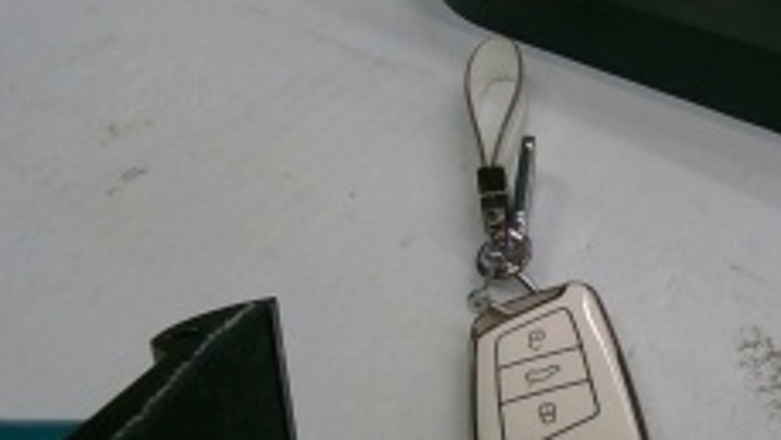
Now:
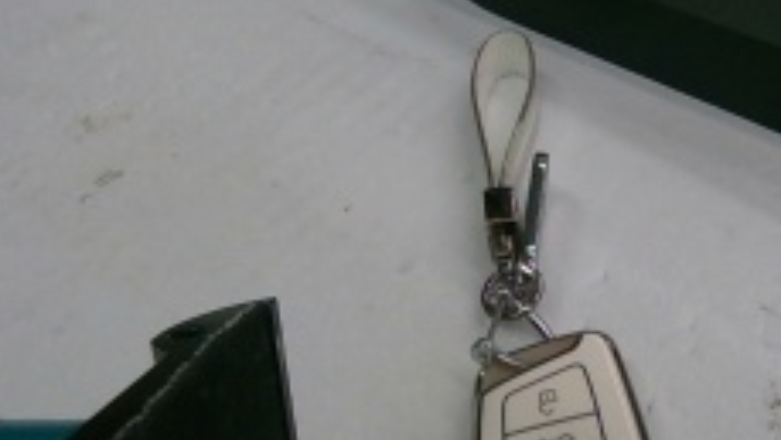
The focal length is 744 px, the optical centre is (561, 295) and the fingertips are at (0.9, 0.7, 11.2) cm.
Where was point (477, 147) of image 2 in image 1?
[471, 139]
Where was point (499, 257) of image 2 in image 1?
[492, 226]
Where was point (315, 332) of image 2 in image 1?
[323, 299]
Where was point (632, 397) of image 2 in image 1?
[614, 337]
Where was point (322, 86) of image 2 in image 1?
[328, 93]
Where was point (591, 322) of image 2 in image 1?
[576, 276]
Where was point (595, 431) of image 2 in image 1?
[578, 361]
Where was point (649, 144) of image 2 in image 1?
[628, 134]
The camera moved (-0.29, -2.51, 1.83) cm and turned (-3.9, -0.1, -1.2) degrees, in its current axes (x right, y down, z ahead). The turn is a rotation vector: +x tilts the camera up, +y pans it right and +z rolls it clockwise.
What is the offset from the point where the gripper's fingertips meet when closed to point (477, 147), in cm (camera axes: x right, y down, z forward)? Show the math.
Match in image 1: (471, 139)
Lens distortion: small
Without the rotation = (471, 139) rotated by (3.9, 0.1, 1.2) degrees = (475, 83)
Shift in y = 83 - 147 = -64 px
Pixels from centre = 83 - 295 = -212 px
Depth = (focal length × move down - pixels from centre × move ahead) / shift = (744 × (-2.51) - (-212) × 1.83) / (-64) = (-1867.44 - (-387.96)) / (-64) = -1479.48 / (-64) = 23.1 cm
Right of the camera = (x - centre x) × depth / focal length = (477 - 561) × 23.1 / 744 = -2.6 cm
Down from the camera = (y - centre y) × depth / focal length = (147 - 295) × 23.1 / 744 = -4.6 cm
Offset = (right, down, depth) - fingertips = (-2.6, -4.6, 23.1) - (0.9, 0.7, 11.2) = (-3.5, -5.3, 11.9) cm
Is that point where the fingertips would close? no
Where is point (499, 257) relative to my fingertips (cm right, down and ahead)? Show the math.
Match in image 1: (492, 226)
Lens distortion: small
Without the rotation = (492, 226) rotated by (3.9, 0.1, 1.2) degrees = (495, 173)
Shift in y = 173 - 257 = -84 px
Pixels from centre = 173 - 295 = -122 px
Depth = (focal length × move down - pixels from centre × move ahead) / shift = (744 × (-2.51) - (-122) × 1.83) / (-84) = (-1867.44 - (-223.26)) / (-84) = -1644.18 / (-84) = 19.6 cm
Right of the camera = (x - centre x) × depth / focal length = (499 - 561) × 19.6 / 744 = -1.6 cm
Down from the camera = (y - centre y) × depth / focal length = (257 - 295) × 19.6 / 744 = -1.0 cm
Offset = (right, down, depth) - fingertips = (-1.6, -1.0, 19.6) - (0.9, 0.7, 11.2) = (-2.5, -1.7, 8.4) cm
Is that point where the fingertips would close? no
